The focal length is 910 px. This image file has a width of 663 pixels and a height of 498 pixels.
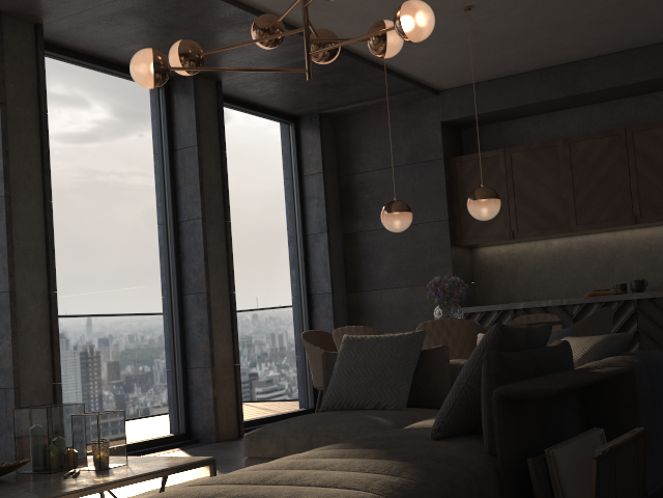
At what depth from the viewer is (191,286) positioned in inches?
294

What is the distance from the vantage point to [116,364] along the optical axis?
6863mm

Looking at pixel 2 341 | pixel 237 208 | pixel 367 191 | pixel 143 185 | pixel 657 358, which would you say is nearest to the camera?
pixel 657 358

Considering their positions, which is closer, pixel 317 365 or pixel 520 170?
pixel 317 365

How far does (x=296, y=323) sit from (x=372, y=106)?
89.1 inches

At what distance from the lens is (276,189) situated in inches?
351

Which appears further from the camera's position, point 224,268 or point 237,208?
point 237,208

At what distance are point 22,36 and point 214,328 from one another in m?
2.68

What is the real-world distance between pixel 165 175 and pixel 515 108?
10.8ft

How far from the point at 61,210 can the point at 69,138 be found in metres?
0.55

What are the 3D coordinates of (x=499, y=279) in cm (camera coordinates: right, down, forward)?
(165, 30, 895)

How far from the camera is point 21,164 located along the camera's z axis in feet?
19.7

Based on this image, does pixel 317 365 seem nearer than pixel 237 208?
Yes

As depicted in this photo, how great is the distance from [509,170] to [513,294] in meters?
1.21

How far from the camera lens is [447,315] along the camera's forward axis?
6.47 meters

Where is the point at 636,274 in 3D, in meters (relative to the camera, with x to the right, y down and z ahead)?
(2.77, 0.23, 8.25)

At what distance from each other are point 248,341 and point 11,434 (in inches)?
113

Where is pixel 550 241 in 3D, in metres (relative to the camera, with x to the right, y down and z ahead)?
(2.09, -0.07, 8.70)

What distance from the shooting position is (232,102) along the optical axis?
840cm

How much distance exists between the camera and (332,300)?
899cm

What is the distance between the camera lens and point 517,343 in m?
3.29

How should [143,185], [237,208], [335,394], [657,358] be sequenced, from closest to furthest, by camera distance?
[657,358] → [335,394] → [143,185] → [237,208]

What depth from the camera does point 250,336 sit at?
27.2ft
